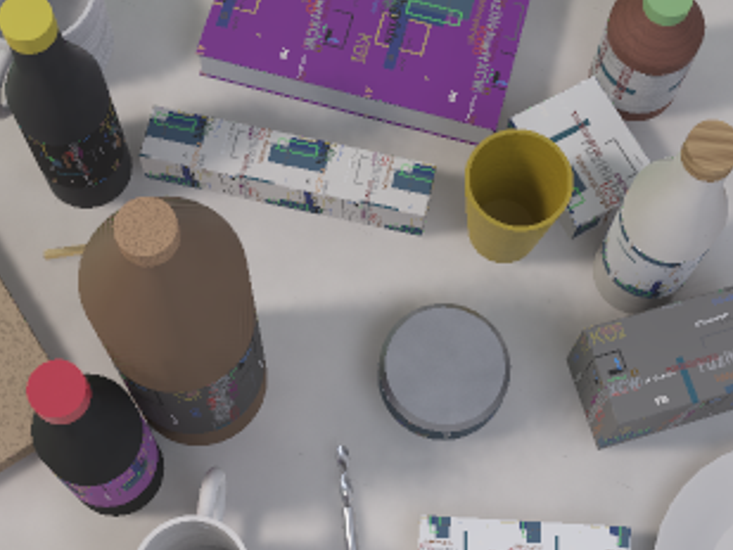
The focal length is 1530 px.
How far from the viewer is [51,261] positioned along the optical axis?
1.039 metres

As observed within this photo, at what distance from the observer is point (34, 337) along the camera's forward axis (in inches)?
39.47

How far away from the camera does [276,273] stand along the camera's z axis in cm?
103.9

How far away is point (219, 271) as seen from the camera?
0.771 meters

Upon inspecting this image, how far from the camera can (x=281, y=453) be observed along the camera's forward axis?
1.003 meters

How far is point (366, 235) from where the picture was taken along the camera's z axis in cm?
104.9

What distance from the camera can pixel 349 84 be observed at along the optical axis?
1044mm

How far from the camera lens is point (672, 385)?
941mm
